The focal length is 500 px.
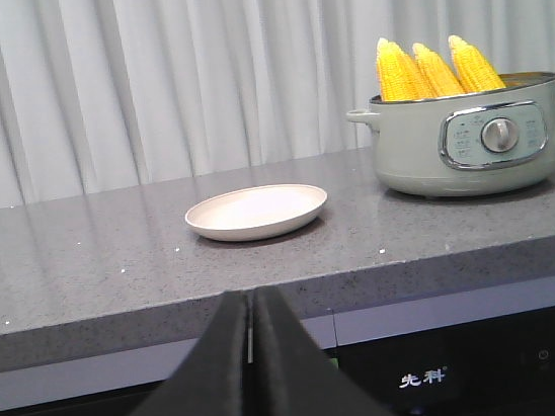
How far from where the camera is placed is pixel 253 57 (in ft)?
3.478

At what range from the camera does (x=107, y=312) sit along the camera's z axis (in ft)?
1.624

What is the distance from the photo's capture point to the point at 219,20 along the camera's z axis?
3.428 feet

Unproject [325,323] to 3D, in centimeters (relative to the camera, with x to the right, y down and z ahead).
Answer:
(5.0, 12.0, 53.0)

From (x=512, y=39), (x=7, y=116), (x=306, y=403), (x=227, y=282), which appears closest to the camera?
(x=306, y=403)

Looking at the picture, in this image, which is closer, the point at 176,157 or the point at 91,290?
the point at 91,290

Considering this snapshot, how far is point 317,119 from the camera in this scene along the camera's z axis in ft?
3.676

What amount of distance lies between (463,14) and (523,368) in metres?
0.800

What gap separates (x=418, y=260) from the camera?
0.514 m

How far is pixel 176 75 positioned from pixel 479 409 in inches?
32.94

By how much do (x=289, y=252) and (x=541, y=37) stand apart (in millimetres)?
905

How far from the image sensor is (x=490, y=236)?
0.541 metres

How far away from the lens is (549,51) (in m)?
1.144

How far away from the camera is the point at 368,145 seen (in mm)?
1141

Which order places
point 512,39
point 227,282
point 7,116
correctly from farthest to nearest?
point 512,39 → point 7,116 → point 227,282

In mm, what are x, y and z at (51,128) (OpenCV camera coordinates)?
(-489, -173, 1059)

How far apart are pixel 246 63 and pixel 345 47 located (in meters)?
0.217

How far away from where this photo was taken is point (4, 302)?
1.839 ft

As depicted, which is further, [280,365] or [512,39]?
[512,39]

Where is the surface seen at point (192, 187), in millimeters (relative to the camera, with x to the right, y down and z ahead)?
(-170, -40, 997)

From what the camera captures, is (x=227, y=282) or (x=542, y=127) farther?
(x=542, y=127)

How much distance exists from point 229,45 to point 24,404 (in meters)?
0.799
